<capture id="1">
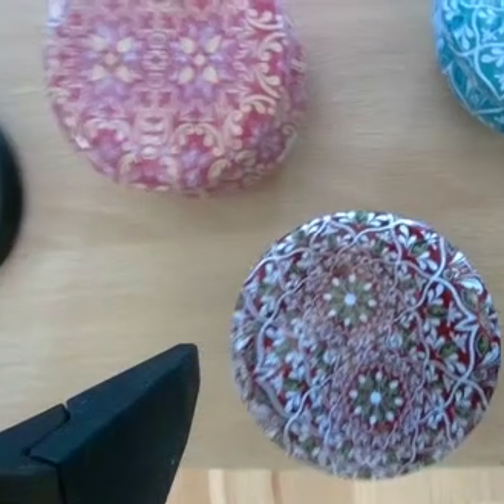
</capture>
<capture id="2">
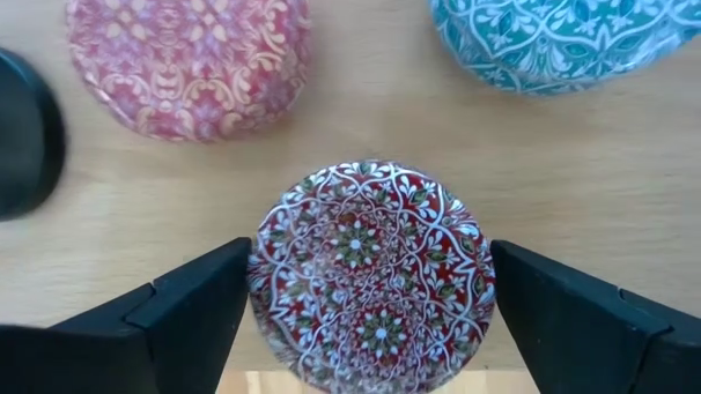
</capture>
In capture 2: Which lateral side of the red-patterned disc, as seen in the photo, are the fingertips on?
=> right
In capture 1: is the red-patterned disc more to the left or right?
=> right
